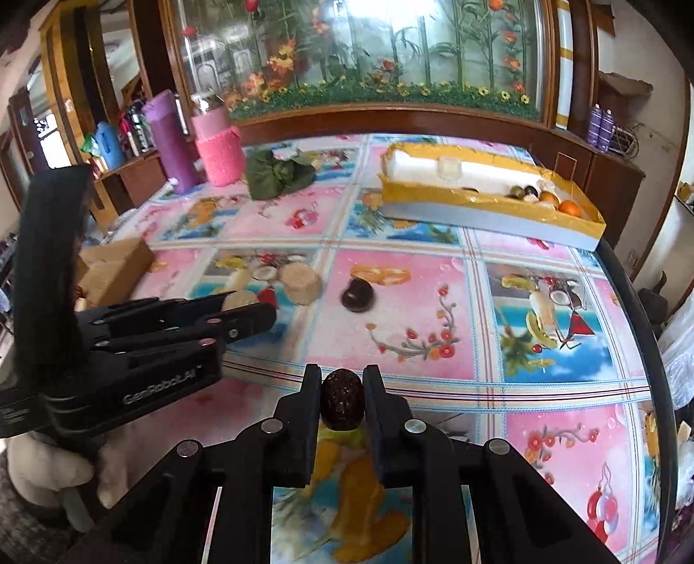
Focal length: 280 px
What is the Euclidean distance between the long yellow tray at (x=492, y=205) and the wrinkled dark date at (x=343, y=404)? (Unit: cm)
25.4

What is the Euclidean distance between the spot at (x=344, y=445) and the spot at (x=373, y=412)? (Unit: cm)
8.4

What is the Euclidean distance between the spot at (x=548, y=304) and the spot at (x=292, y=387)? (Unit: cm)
23.1

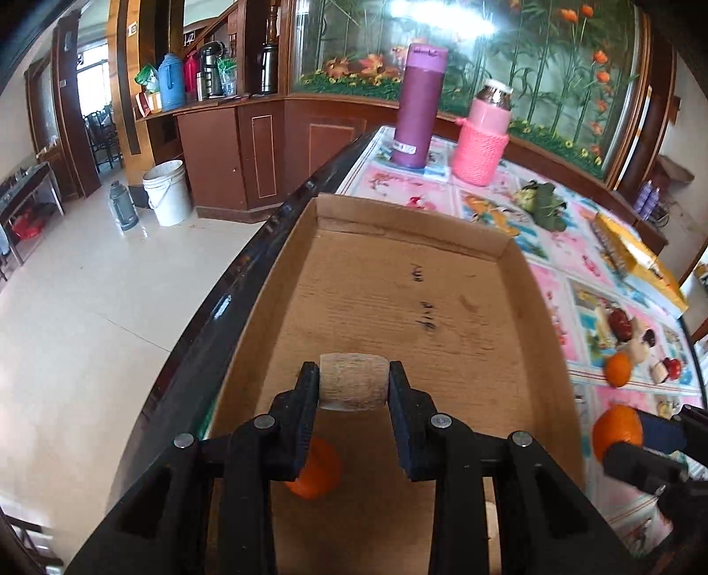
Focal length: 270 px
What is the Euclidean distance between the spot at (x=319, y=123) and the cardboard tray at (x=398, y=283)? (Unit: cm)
124.3

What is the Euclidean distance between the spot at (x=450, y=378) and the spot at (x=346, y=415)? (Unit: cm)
7.5

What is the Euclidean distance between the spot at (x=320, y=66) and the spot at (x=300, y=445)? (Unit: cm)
146.9

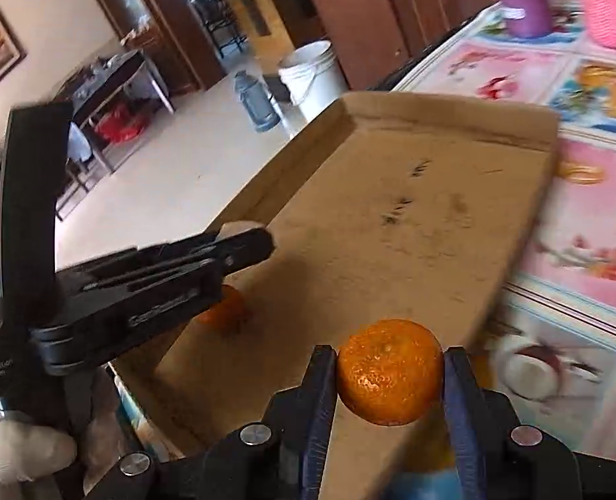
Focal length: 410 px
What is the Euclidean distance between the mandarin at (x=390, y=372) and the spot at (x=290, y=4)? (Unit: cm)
218.8

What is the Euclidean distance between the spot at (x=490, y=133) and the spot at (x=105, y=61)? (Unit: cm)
449.9

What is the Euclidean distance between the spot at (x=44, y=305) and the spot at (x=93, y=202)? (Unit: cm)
339.5

